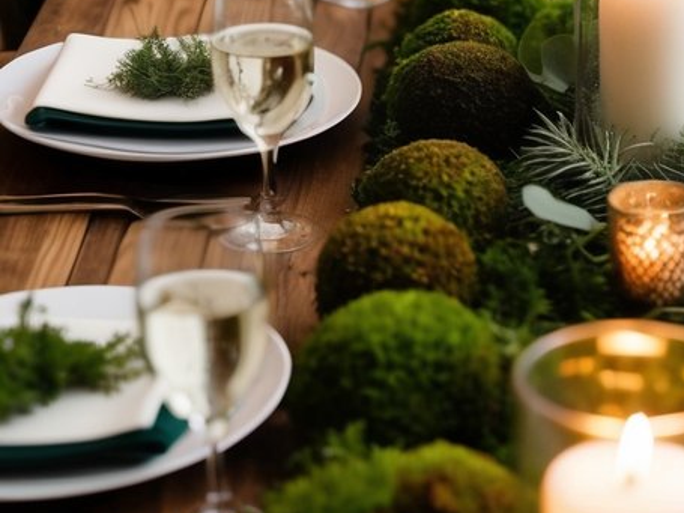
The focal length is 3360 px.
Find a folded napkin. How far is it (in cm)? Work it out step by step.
Position in the image: (111, 107)
Endpoints: (42, 81), (236, 127)
Apparent size = √((236 − 42)² + (127 − 81)²) = 199 px
True size ≈ 14.2 cm
Depth = focal length × true size / apparent size = 3360 × 14.2 / 199 = 239.8 cm
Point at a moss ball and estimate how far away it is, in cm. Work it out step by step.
Position in the image: (400, 372)
Endpoints: (293, 373), (502, 372)
Apparent size = √((502 − 293)² + (373 − 372)²) = 209 px
True size ≈ 11.9 cm
Depth = focal length × true size / apparent size = 3360 × 11.9 / 209 = 191.3 cm
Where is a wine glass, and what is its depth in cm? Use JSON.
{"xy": [202, 354], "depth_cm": 181.2}
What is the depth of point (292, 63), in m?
2.112
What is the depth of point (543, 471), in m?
1.630
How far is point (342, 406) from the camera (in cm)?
189.0
